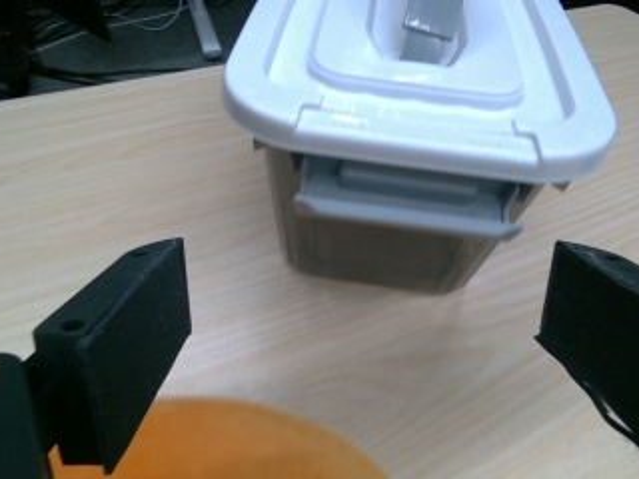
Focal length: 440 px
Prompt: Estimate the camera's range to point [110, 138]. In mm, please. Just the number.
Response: 362

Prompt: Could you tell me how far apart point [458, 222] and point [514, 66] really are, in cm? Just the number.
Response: 8

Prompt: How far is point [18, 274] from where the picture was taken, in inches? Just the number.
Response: 11

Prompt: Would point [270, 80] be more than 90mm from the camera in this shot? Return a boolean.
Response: true

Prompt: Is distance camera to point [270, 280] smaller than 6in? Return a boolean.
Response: false

